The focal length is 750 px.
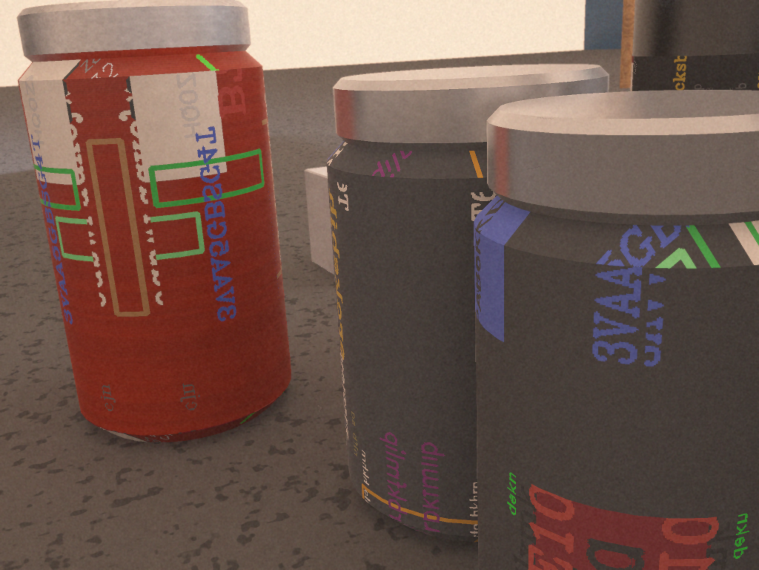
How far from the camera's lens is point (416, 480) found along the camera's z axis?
7.27 inches

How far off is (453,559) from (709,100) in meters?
0.121

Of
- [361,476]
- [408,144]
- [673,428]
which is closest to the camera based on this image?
[673,428]

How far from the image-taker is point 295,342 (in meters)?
0.328

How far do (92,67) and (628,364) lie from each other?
0.169 meters

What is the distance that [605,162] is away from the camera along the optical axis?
0.106 metres

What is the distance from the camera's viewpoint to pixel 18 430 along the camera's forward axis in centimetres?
26.2

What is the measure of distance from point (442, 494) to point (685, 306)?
0.310 ft

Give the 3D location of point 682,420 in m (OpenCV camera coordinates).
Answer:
(0.045, 0.020, 0.111)

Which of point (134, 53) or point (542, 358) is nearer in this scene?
point (542, 358)

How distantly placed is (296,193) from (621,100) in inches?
21.45

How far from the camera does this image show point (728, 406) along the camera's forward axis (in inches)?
4.35

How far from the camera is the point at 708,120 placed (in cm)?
10.2

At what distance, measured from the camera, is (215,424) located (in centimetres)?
24.5

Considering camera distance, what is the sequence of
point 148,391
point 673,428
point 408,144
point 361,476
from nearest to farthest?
point 673,428 < point 408,144 < point 361,476 < point 148,391

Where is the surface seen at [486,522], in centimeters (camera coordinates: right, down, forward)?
(2.0, 4.5, 14.4)

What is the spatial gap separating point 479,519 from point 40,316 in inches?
11.74

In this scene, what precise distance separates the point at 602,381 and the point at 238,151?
15.1cm

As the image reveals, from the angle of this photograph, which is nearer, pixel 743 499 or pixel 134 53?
pixel 743 499

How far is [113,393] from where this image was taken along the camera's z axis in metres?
0.240

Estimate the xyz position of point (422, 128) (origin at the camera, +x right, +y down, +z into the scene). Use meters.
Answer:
(0.009, -0.033, 0.160)

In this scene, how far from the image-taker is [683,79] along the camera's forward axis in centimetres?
24.0

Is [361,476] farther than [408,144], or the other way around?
[361,476]
